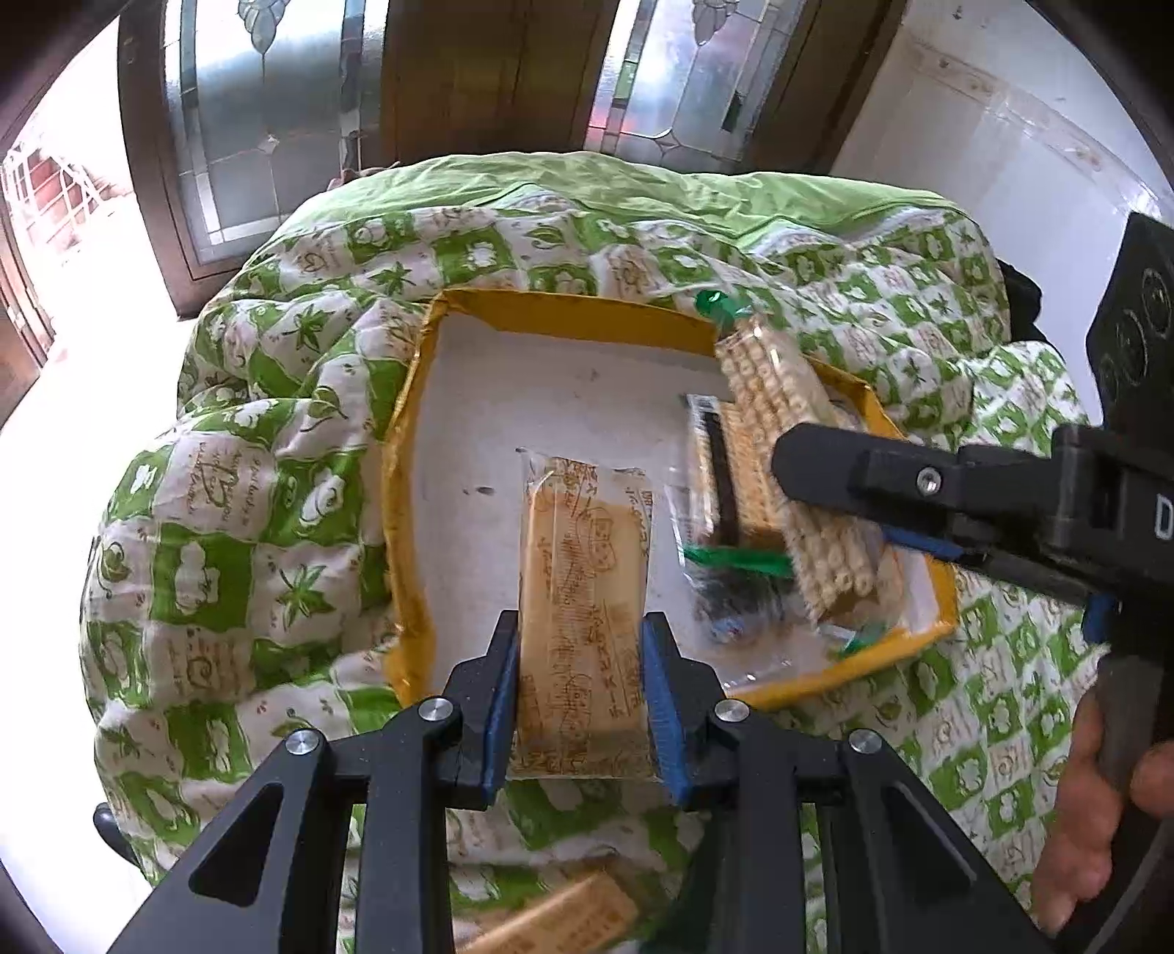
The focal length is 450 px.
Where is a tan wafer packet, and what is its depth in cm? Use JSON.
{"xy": [584, 580], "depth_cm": 11.1}
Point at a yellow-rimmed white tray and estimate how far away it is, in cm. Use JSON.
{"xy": [558, 312], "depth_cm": 21.3}
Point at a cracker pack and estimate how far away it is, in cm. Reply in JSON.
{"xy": [778, 411], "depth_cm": 10.7}
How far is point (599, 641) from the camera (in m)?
0.105
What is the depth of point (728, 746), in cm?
6.8
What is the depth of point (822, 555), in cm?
9.6
